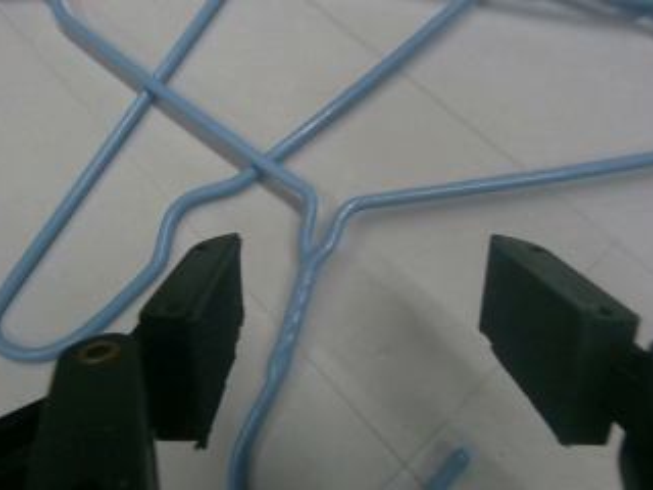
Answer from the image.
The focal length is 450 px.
Operator: the spot at pixel (x=380, y=323) vs the spot at pixel (x=66, y=72), which is further away
Reply in plain English.
Robot: Of the two, the spot at pixel (x=380, y=323) and the spot at pixel (x=66, y=72), the farther is the spot at pixel (x=66, y=72).
Operator: I'd like to know which is nearer the camera: the spot at pixel (x=252, y=80) or the spot at pixel (x=227, y=450). Reply in plain English.
Robot: In this photo, of the spot at pixel (x=252, y=80) and the spot at pixel (x=227, y=450), the one closer to the camera is the spot at pixel (x=227, y=450).
Operator: Compute the norm of the vector from the spot at pixel (x=66, y=72) to the spot at pixel (x=252, y=80). Reply in plain English.
Robot: The estimated distance from the spot at pixel (x=252, y=80) to the spot at pixel (x=66, y=72) is 7.2 centimeters.
Operator: Estimate depth: the spot at pixel (x=217, y=207). Reply in plain English.
Robot: The distance between the camera and the spot at pixel (x=217, y=207) comes out to 14.6 centimeters.
Operator: Please report the distance between the lens and the spot at pixel (x=90, y=109). Reply in plain English.
Robot: In camera coordinates, the spot at pixel (x=90, y=109) has a depth of 16.1 centimeters.
Operator: Estimate the real-world distance between the spot at pixel (x=217, y=207) and the spot at pixel (x=380, y=323). Reply in plain English.
Robot: The vector from the spot at pixel (x=217, y=207) to the spot at pixel (x=380, y=323) has a length of 6.5 centimeters.
Operator: From this vantage point, how far off is the spot at pixel (x=7, y=243)? Reply in plain English.
Robot: The image puts the spot at pixel (x=7, y=243) at a depth of 14.6 centimeters.
